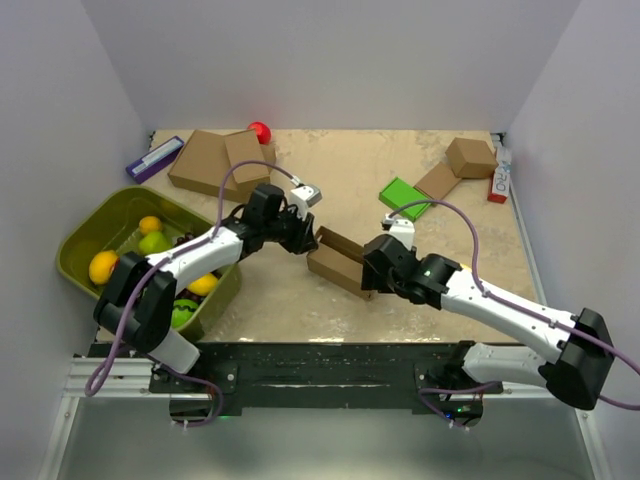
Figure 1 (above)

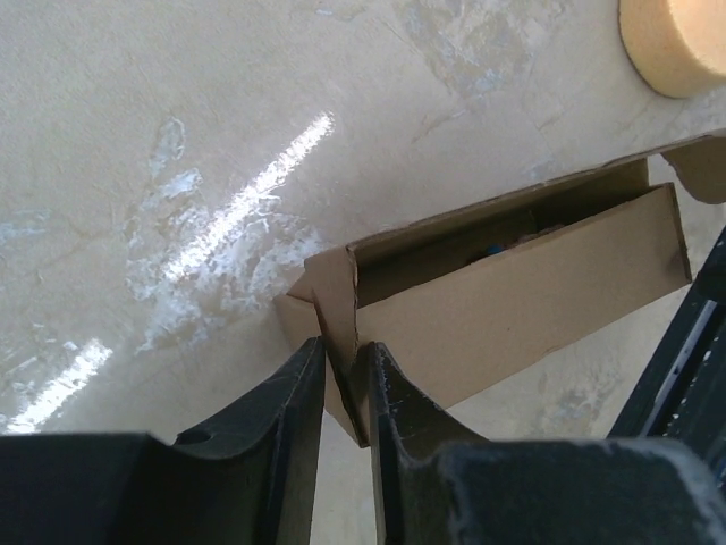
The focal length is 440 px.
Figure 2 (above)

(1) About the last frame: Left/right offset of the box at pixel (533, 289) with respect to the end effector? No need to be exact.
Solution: 7 centimetres right
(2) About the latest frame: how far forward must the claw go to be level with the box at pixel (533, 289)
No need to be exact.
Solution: ~3 centimetres
